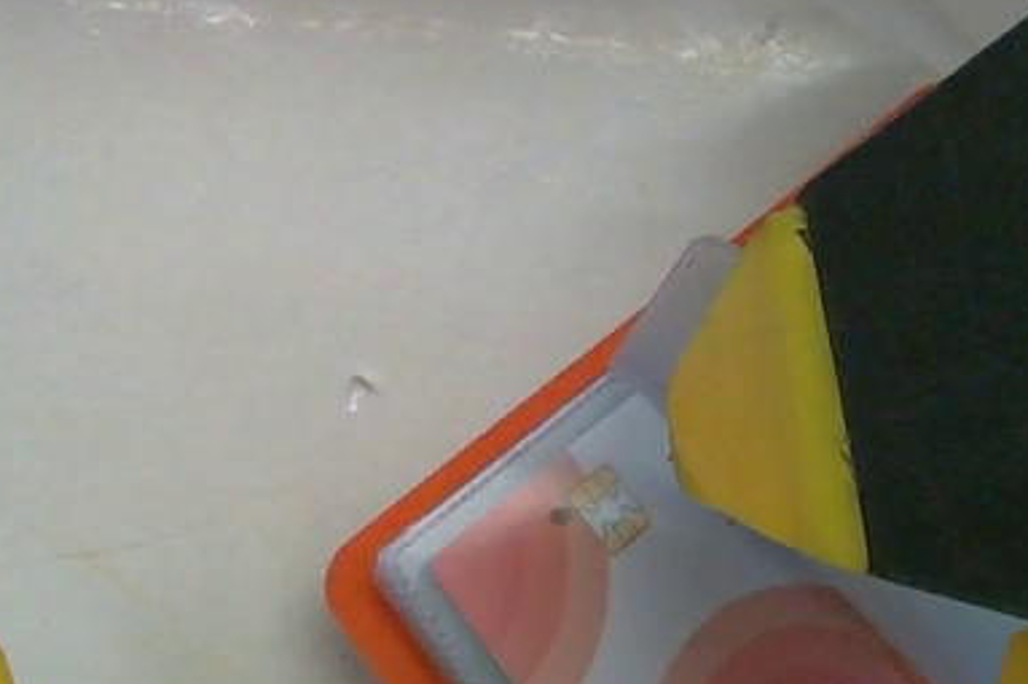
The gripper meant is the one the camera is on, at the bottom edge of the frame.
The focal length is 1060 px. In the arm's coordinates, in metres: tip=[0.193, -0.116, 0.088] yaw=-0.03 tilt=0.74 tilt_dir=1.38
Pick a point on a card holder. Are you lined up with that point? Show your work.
Card holder: at (358, 591)
Going straight down, the gripper lands at: (440, 645)
Error right in the image ≈ -0.012 m
Error up in the image ≈ 0.008 m
Image right, in the arm's axes = (cos(yaw), sin(yaw)) = (cos(-0.03), sin(-0.03)) = (1.000, -0.030)
Image up, in the arm's axes = (-sin(yaw), cos(yaw)) = (0.030, 1.000)
Move = error right · image right + error up · image up = -0.012 · (1.000, -0.030) + 0.008 · (0.030, 1.000) = (-0.012, 0.008) m
Target = tip + move = (0.193, -0.116) + (-0.012, 0.008) = (0.181, -0.108) m
Distance to move = √((-0.012)² + 0.008²) = 0.014 m
Lined up (within 0.02 m)? 0.014 < 0.02, so yes
